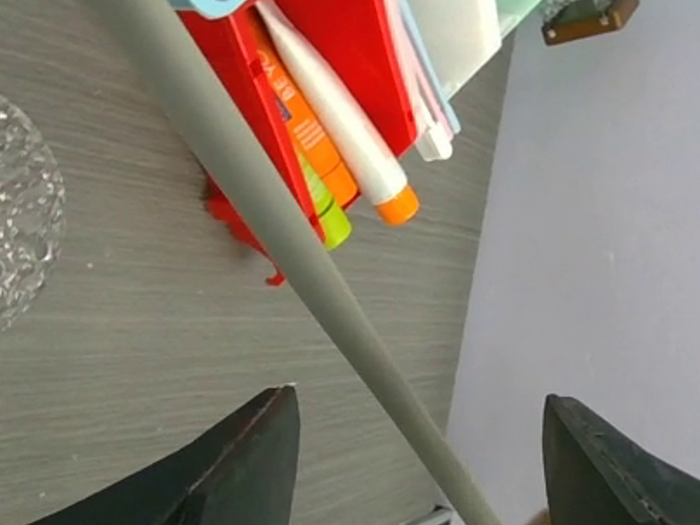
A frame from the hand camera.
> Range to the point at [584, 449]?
Somewhere near 105 mm.
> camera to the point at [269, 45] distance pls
Somewhere near 447 mm.
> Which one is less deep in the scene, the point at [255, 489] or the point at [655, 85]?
It looks like the point at [255, 489] is nearer.
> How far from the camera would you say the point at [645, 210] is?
Somewhere near 717 mm.
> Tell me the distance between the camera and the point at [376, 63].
Somewhere near 462 mm.
